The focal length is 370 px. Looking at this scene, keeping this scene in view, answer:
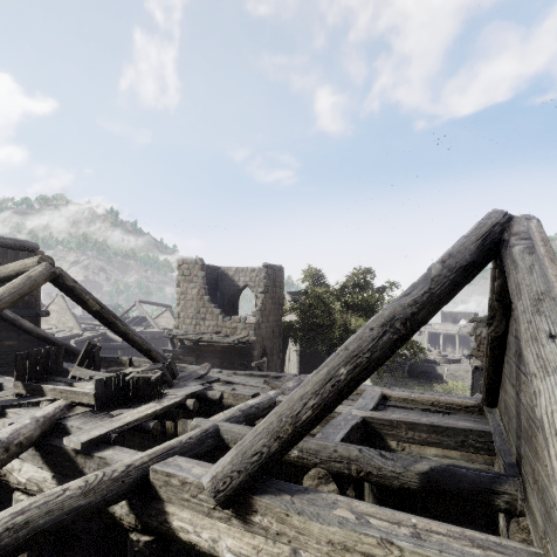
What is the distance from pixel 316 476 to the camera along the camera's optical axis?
5.34 meters

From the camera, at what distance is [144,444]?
13042 mm

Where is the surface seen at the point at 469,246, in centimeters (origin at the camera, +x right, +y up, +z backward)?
(223, 37, -461)

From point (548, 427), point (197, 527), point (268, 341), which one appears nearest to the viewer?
point (548, 427)

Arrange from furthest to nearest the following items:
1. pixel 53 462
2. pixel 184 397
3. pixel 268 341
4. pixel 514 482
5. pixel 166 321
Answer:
pixel 166 321, pixel 268 341, pixel 184 397, pixel 53 462, pixel 514 482

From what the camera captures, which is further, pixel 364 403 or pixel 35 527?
pixel 364 403

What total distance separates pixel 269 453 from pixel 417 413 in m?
5.34

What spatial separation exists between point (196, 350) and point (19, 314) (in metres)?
10.8

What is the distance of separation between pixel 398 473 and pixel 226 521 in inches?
90.5

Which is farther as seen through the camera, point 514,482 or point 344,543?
point 514,482

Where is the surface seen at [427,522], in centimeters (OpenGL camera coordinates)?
(142, -236, -370)

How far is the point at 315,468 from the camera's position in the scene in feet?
17.7

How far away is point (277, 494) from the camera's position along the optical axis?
404 centimetres

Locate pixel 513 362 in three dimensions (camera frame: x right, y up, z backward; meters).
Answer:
(3.21, -1.17, -5.42)

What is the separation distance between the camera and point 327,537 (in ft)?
11.9

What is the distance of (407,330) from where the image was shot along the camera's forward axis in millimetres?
4385

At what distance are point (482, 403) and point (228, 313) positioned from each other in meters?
23.6

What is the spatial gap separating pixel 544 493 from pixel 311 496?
6.82ft

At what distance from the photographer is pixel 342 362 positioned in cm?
427

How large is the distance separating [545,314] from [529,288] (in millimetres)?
422

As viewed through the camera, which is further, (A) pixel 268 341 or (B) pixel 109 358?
(A) pixel 268 341

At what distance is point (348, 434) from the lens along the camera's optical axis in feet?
20.5

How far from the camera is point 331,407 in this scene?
13.8ft
